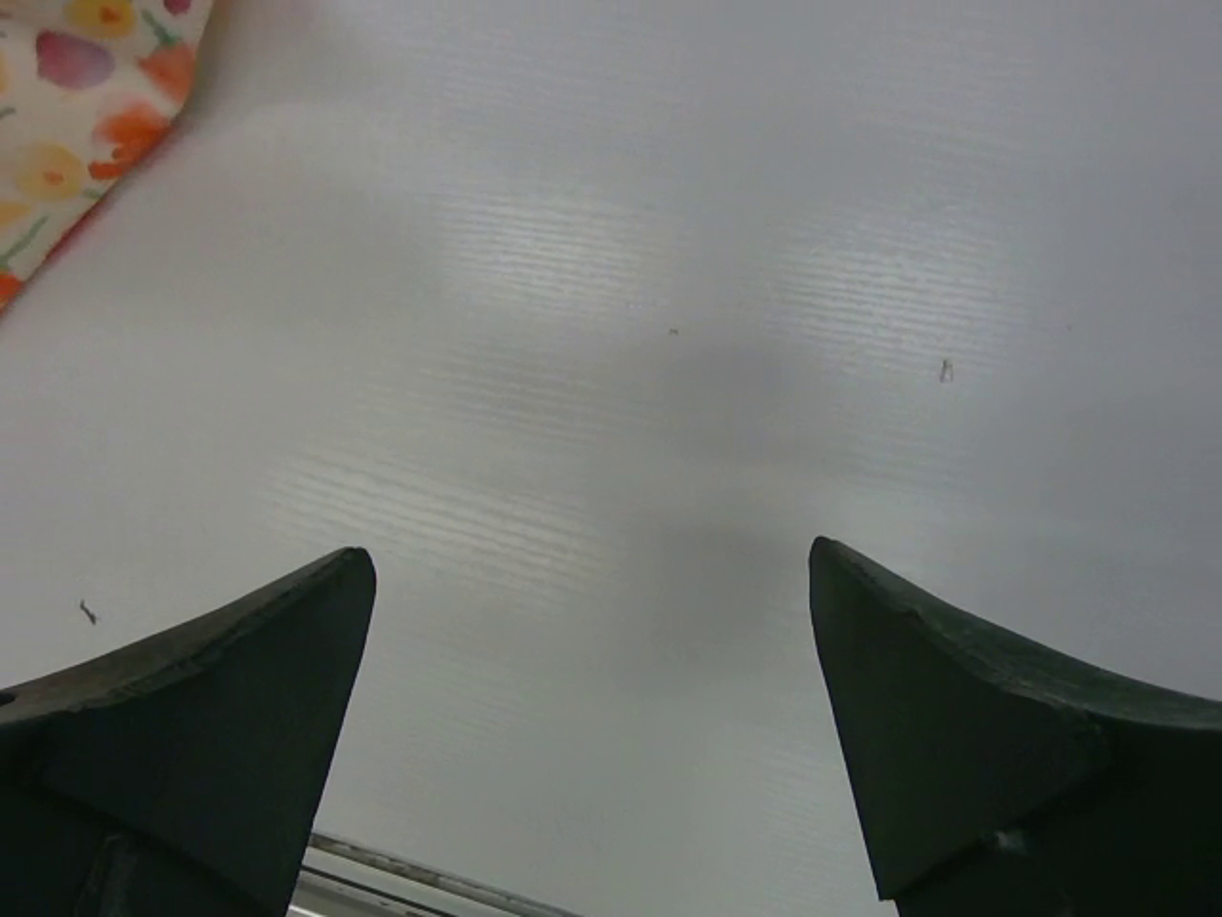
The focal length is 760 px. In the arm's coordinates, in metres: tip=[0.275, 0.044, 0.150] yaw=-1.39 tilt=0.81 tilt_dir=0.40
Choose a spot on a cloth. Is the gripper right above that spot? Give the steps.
Cloth: pixel (96, 71)
Where the gripper would land: (678, 486)
Error right in the picture ≈ -0.194 m
Error up in the picture ≈ 0.145 m
Picture right, in the arm's axes = (cos(yaw), sin(yaw)) = (cos(-1.39), sin(-1.39)) = (0.180, -0.984)
Picture up, in the arm's axes = (-sin(yaw), cos(yaw)) = (0.984, 0.180)
Move = error right × picture right + error up × picture up = -0.194 × (0.180, -0.984) + 0.145 × (0.984, 0.180) = (0.108, 0.217) m
Goal = tip + move = (0.275, 0.044) + (0.108, 0.217) = (0.383, 0.261) m
Length of the move = √(0.108² + 0.217²) = 0.242 m
Lined up (within 0.02 m)? 0.242 ≥ 0.02, so no
